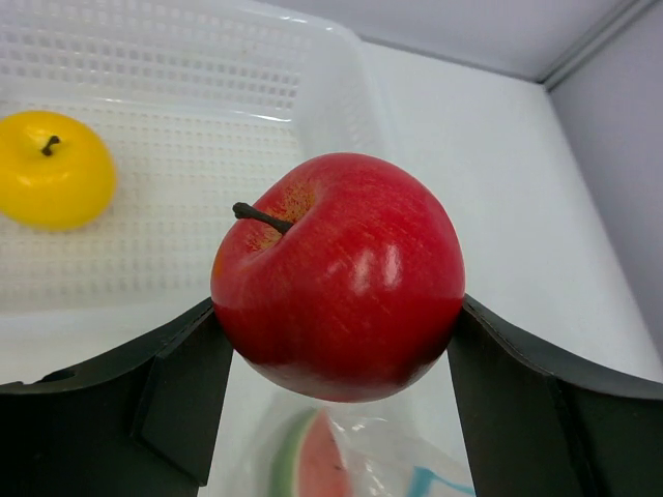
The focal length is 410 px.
From where this photo was taken, how far away is the tray near (208, 83), in cm? Reply in plain English.
From the viewpoint of this photo, the tray near (208, 83) is 38.1 cm away.

Looking at this photo, what's the depth of the bag near (414, 471), in cm? Reply in plain English.
The bag near (414, 471) sits 34.6 cm from the camera.

Distance between the bag near (414, 471) and the tray near (208, 83) please
Give it in cm. Reply in plain English.
The segment joining the bag near (414, 471) and the tray near (208, 83) has a length of 39.8 cm.

Please compare the spot at pixel (142, 442) and the spot at pixel (65, 341) and say which is nearer to the camera. Reply in plain English.
Of the spot at pixel (142, 442) and the spot at pixel (65, 341), the lower depth value goes to the spot at pixel (142, 442).

Could you estimate how far the spot at pixel (452, 417) is from the camera, in cm? Reply in plain English.
Relative to the camera, the spot at pixel (452, 417) sits at a depth of 38.0 cm.

The spot at pixel (142, 442) is how far from the spot at pixel (452, 417), in cm? Reply in plain English.
Between the spot at pixel (452, 417) and the spot at pixel (142, 442), the distance is 35.8 cm.

